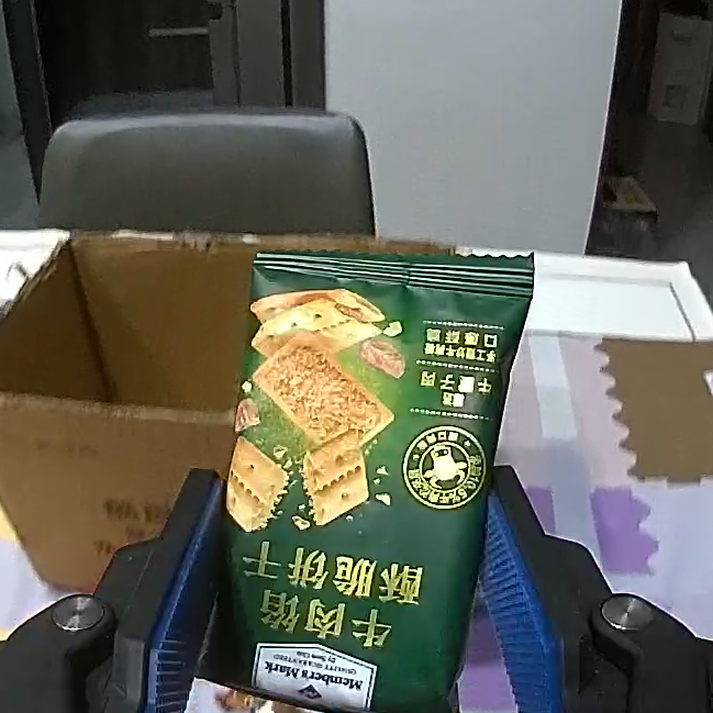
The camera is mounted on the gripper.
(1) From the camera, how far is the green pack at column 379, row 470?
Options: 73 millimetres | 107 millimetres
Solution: 107 millimetres
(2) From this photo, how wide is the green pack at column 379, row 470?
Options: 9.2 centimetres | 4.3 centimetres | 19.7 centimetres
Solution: 4.3 centimetres
